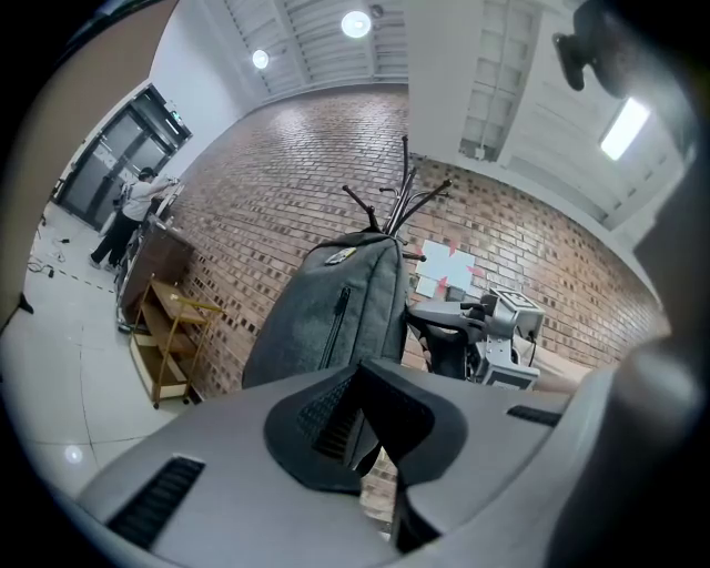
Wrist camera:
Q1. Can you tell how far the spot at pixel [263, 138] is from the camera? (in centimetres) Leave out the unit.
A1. 168.7

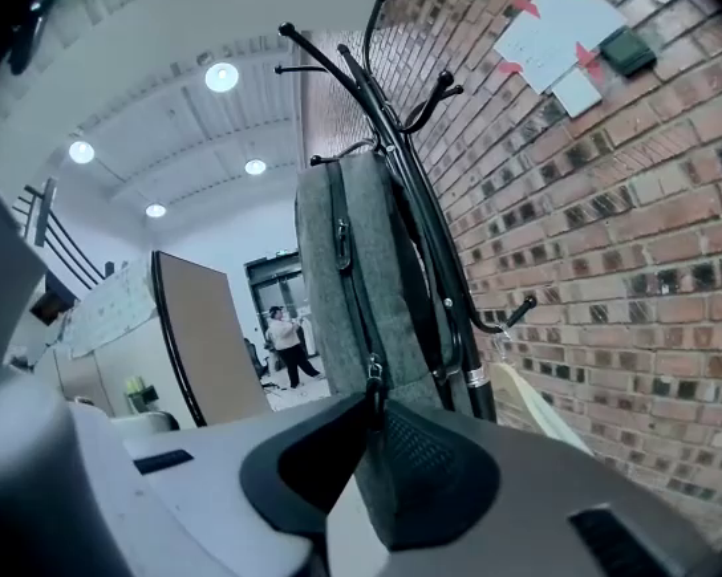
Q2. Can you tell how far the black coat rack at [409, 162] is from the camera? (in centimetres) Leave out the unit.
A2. 27.1

